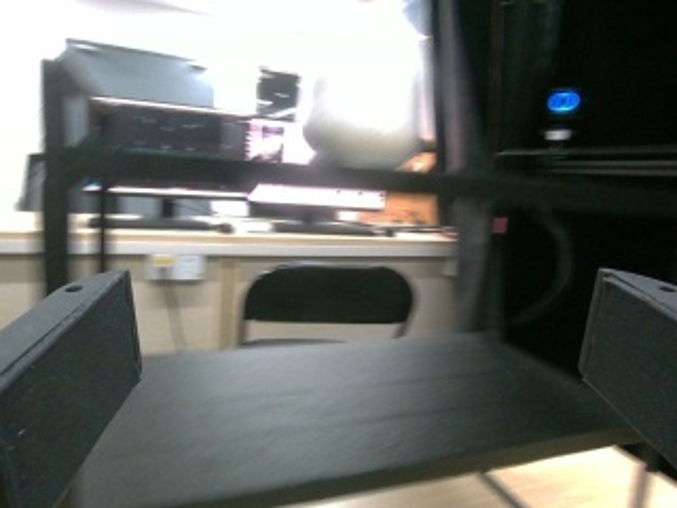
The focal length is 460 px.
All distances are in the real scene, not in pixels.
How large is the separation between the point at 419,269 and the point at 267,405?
1.44 m

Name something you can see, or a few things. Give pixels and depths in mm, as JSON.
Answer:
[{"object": "dark shelf board", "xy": [320, 413], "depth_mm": 300}]

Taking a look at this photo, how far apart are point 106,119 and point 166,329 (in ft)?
2.58

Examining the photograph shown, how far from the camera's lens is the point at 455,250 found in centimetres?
162.1

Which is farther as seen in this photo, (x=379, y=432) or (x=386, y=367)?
(x=386, y=367)

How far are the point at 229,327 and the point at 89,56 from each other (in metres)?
2.87

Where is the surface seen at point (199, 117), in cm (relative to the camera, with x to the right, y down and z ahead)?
(-52.0, -51.0, 168.2)

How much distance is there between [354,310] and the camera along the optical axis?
1.12 m

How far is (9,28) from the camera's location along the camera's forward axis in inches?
119.89

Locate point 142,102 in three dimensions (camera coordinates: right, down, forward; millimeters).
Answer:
(-707, -546, 1608)

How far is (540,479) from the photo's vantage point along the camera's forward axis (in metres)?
0.51

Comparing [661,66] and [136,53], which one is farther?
[136,53]

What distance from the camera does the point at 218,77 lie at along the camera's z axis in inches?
143.97

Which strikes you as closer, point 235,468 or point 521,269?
point 235,468

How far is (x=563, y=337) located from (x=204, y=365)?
1.46m

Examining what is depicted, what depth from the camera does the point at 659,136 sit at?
1.22 meters

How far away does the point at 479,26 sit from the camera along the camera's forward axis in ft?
5.56

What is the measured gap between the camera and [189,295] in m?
1.39
